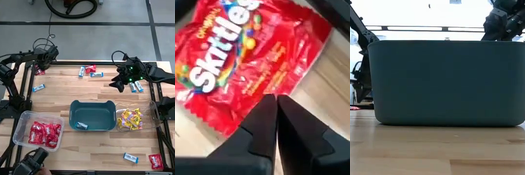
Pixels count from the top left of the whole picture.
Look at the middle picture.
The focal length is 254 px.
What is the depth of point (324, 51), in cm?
13.9
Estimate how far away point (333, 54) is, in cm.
13.9
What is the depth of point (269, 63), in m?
0.13
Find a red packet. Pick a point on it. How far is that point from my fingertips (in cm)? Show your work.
Where the fingertips would meet: pixel (278, 108), depth: about 11.0 cm
Red packet: pixel (240, 45), depth: about 13.3 cm
Ahead = object depth - fingertip depth = 13.3 - 11.0 = 2.3 cm
Right of the fingertips: about -1.7 cm
Down from the fingertips: about -2.9 cm
Total distance = sqrt(ahead^2 + right^2 + down^2) = sqrt(2.3^2 + (-1.7)^2 + (-2.9)^2) = 4.1 cm
